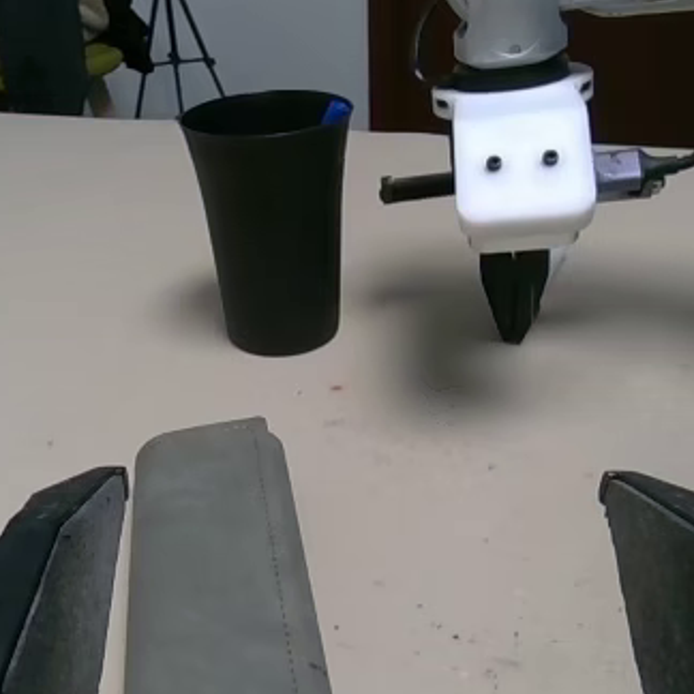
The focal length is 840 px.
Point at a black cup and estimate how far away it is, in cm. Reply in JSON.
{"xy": [266, 151], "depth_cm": 35.7}
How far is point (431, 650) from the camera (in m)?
0.26
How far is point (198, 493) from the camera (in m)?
0.29
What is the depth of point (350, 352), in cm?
42.4
